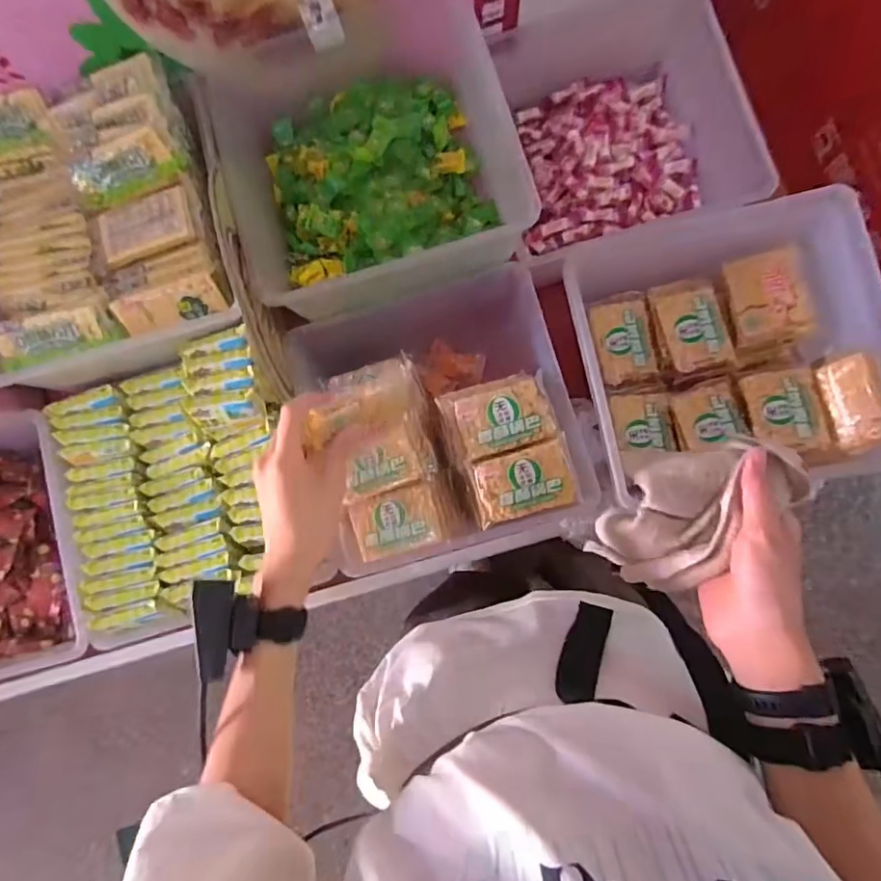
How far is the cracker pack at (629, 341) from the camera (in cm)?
65.7
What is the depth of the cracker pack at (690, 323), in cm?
64.0
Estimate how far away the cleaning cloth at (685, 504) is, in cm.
42.1
